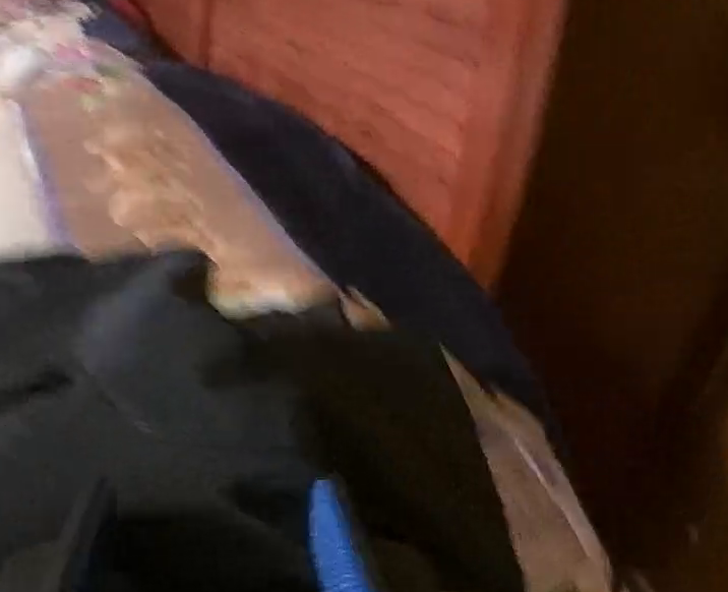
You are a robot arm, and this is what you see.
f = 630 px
- Range to the garment located at (x=118, y=419)?
- 15.1cm
- What's the z-distance of the spot at (x=252, y=2) from the camera?
- 74.9cm
- What is the Euclidean distance between the spot at (x=672, y=217) and the spot at (x=73, y=23)?
- 128.1cm
- how far behind the spot at (x=269, y=525), depth-wise, is the spot at (x=73, y=23)?
- 108.4cm
- From the camera, how far is the spot at (x=113, y=167)?
- 48.3cm
- Pick the farther one: the spot at (x=52, y=90) or the spot at (x=295, y=550).
- the spot at (x=52, y=90)
- Depth to the spot at (x=672, y=217), please.
- 52.0cm
